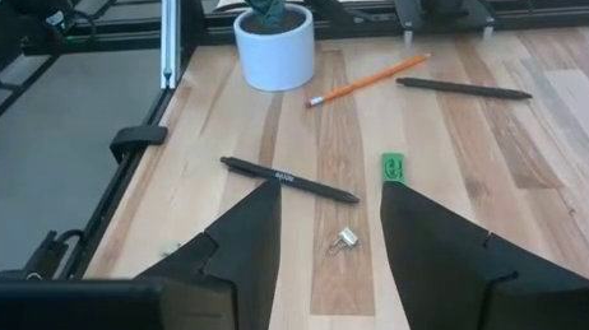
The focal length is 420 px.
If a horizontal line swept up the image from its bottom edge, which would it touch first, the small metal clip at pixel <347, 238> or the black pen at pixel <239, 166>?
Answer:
the small metal clip
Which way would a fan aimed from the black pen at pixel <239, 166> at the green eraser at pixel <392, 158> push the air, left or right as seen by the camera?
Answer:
right
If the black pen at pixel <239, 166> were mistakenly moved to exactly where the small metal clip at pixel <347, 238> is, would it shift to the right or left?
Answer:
right
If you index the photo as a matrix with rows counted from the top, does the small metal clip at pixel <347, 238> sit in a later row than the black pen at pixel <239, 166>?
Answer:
yes
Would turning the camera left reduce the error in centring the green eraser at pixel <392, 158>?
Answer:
no
